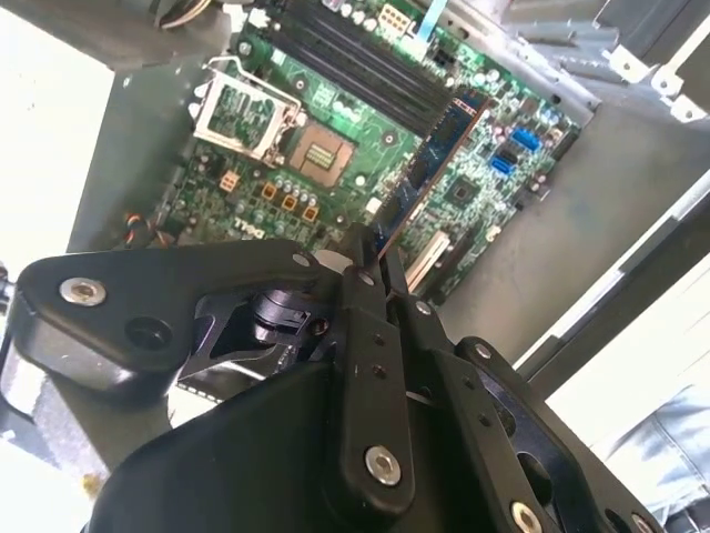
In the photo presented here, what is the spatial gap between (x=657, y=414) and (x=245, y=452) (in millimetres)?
1069

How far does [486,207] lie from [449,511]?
0.312 meters

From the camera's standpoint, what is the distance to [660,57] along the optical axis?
0.176 m

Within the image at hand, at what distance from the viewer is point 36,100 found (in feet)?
0.604

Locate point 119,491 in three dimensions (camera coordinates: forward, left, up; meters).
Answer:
(0.051, 0.028, -0.026)

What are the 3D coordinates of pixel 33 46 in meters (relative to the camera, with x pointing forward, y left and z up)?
(0.174, 0.128, 0.088)

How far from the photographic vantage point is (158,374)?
66mm

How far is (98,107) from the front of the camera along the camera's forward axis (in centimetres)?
18.5

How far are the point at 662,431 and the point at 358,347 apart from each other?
105.6 centimetres

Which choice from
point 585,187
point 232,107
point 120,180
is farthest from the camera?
point 232,107

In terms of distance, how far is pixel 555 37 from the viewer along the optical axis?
0.747 ft

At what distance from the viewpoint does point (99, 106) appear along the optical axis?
18.5cm

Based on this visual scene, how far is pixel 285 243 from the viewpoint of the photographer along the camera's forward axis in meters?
0.119

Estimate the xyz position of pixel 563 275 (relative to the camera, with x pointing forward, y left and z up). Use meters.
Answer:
(0.276, -0.132, -0.006)

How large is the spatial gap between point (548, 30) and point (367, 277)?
188 millimetres

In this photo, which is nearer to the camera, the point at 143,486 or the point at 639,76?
the point at 143,486

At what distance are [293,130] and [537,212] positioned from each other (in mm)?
194

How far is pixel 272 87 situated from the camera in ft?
0.993

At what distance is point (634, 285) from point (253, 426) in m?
0.205

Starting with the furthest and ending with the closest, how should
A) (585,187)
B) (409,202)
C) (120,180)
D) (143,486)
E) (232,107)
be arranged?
1. (232,107)
2. (585,187)
3. (120,180)
4. (409,202)
5. (143,486)

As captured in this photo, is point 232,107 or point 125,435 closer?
point 125,435

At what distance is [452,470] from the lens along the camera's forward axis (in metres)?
0.073

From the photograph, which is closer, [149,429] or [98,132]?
[149,429]
